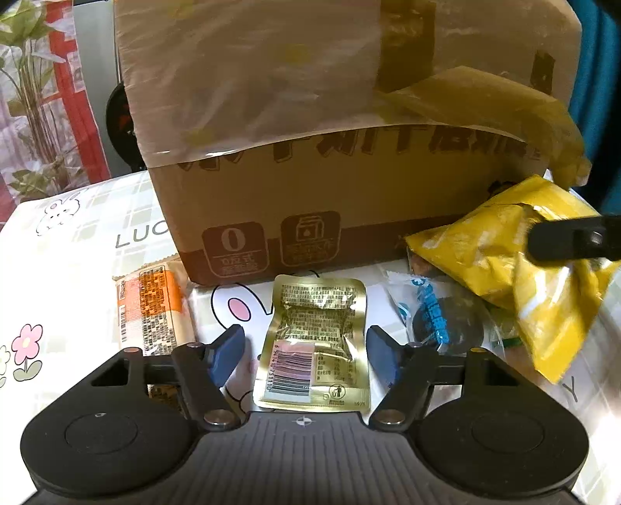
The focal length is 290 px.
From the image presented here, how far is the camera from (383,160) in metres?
0.144

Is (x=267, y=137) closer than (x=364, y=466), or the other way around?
(x=364, y=466)

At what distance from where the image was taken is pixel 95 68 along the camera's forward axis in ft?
2.726

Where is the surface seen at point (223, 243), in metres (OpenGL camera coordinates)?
(-0.047, 0.011, -0.163)

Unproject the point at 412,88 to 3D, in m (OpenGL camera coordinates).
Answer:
(0.050, 0.082, -0.113)

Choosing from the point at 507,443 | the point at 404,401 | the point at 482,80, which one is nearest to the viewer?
the point at 507,443

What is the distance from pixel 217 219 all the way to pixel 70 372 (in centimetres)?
14.9

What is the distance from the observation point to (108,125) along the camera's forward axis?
0.955m

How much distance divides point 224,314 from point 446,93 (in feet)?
0.594

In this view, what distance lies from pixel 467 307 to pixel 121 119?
1.322 m

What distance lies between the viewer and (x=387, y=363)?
108 millimetres

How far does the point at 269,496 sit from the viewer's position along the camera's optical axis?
0.038m

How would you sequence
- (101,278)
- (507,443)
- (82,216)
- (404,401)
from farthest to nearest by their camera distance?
(82,216) → (101,278) → (404,401) → (507,443)

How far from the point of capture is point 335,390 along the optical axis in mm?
130

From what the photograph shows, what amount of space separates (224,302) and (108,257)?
124mm

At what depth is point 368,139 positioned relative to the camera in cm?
13.3

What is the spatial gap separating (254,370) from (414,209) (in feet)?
0.451

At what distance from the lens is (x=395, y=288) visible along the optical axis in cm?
19.2

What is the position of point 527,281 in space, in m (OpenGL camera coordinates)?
(0.104, -0.009, -0.107)

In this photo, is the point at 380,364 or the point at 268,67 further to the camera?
the point at 380,364

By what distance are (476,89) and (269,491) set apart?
0.183 meters

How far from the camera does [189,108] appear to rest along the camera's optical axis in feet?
0.334
